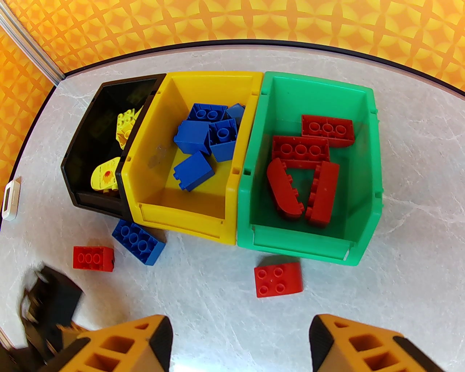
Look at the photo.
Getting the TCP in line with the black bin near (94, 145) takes 20.4 cm left and 1.4 cm up.
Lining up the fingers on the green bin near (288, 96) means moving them 5.8 cm right and 7.2 cm up.
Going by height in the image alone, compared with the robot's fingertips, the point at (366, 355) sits lower.
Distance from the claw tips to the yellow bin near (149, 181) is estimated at 21.0 cm.
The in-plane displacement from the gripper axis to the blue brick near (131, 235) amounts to 12.3 cm left and 7.6 cm down.
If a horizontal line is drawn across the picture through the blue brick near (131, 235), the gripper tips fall below it.
